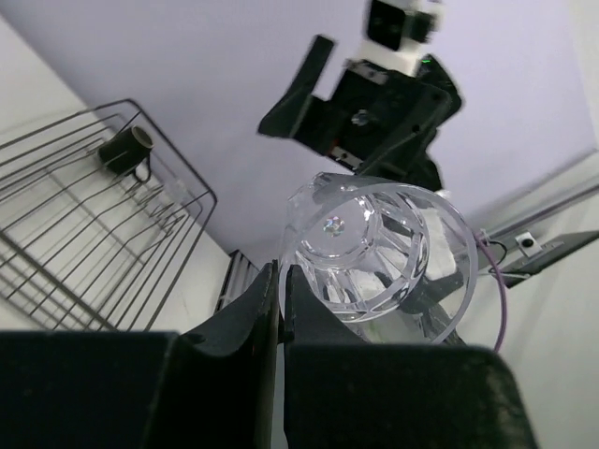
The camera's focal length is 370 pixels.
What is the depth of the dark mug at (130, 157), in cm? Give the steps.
Physical size ≈ 8.9 cm
Endpoints: (112, 172), (152, 142)
Size in pixels = √((152 - 112)² + (172 - 142)²) = 50 px
Distance = focal length × physical size / size in pixels = 370 × 8.9 / 50 = 65.9 cm
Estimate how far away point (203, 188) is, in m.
0.87
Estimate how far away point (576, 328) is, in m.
1.17
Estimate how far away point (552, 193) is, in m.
0.88
